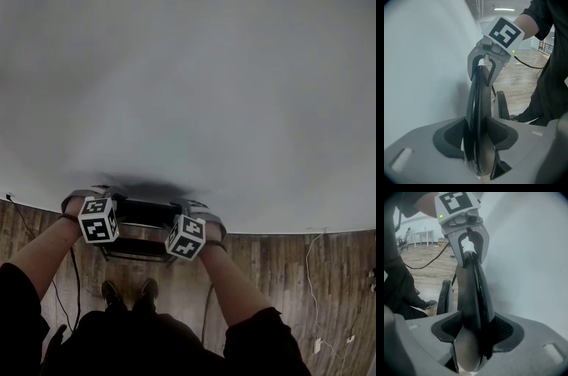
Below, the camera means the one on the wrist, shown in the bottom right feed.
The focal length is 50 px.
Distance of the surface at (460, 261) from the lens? 0.141 metres.
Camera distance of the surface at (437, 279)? 1.178 metres.
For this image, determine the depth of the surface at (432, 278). 1.155 metres.
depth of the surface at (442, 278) 1.227 metres.
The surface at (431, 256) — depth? 1.518 metres.
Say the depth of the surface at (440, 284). 1.127 metres.
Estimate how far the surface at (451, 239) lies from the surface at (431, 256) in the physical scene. 2.280 metres.
